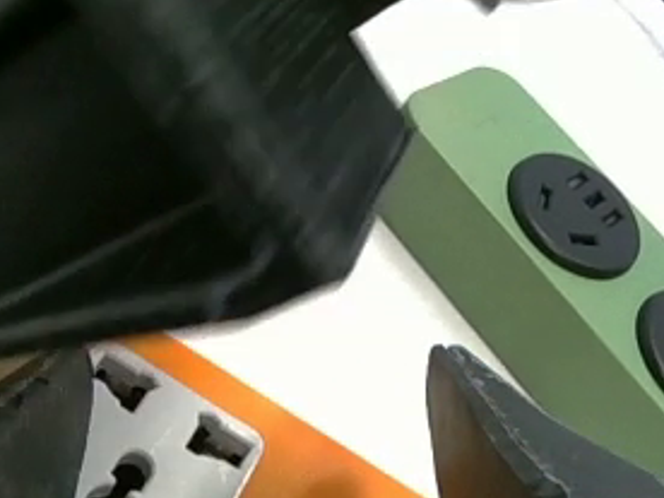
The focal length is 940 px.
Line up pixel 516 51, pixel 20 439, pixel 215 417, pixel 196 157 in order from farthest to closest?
pixel 516 51
pixel 215 417
pixel 20 439
pixel 196 157

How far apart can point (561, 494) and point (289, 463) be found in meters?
0.074

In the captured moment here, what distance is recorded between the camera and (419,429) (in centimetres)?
20.7

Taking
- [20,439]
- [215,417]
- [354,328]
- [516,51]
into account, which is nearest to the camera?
[20,439]

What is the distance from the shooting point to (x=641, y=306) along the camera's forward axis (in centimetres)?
21.5

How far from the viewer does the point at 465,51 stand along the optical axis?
11.16 inches

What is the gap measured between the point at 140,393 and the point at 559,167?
0.119 meters

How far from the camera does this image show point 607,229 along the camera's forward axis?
0.221 metres

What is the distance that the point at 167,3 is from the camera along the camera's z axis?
0.045 meters

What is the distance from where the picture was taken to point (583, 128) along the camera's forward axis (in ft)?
0.942

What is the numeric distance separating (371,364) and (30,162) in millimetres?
150

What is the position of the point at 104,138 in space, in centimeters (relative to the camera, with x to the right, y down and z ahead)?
(-1.6, -0.8, 6.3)

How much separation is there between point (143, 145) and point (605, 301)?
0.169 m

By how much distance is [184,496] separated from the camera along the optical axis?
0.482ft

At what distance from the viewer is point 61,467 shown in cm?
13.6

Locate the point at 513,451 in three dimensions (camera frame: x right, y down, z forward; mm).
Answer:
(19, 21, 101)

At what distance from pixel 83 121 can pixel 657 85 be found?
0.939ft

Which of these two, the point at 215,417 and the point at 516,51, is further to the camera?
the point at 516,51

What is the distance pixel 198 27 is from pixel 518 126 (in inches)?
7.63

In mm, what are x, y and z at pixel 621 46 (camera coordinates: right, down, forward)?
(99, -69, 320)

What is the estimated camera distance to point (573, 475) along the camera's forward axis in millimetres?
94

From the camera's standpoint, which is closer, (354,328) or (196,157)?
(196,157)

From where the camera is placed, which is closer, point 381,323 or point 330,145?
point 330,145
